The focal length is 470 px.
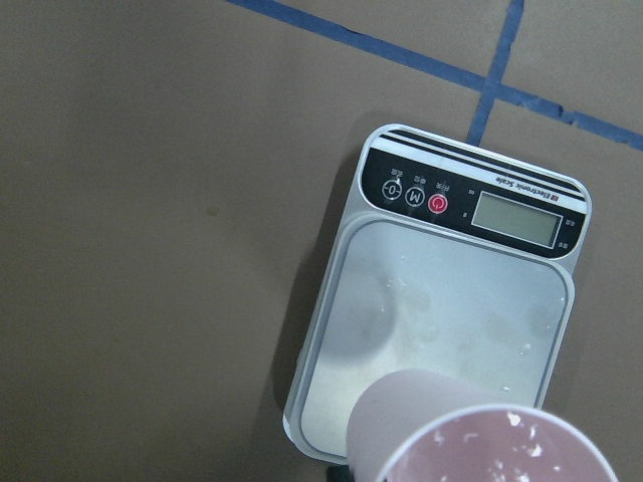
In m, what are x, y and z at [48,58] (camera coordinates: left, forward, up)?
(0.165, 0.280, 0.111)

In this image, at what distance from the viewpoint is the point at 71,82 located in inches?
11.10

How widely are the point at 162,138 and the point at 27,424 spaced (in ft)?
0.660

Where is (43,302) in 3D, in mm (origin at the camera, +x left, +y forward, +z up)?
(173, 291, -37)

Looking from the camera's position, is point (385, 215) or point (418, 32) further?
point (418, 32)

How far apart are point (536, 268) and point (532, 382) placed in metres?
0.069

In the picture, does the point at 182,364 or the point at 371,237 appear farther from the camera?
the point at 182,364

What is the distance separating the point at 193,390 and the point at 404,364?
0.446 ft

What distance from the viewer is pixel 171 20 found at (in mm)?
283

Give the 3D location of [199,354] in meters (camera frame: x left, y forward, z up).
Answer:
(0.079, 0.300, -0.071)

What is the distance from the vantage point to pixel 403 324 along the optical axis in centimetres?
27.2

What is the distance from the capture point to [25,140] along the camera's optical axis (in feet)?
0.927

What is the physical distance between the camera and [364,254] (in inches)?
10.56

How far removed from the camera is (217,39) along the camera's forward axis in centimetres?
28.6

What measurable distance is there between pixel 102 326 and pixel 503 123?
286 mm

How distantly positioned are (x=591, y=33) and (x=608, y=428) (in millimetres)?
265

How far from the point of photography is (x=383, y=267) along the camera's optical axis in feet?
0.883

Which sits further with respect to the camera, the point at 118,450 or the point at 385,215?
the point at 118,450

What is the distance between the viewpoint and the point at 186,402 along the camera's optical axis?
30.1cm

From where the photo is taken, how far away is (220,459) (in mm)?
306

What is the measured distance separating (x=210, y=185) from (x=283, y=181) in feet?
0.150
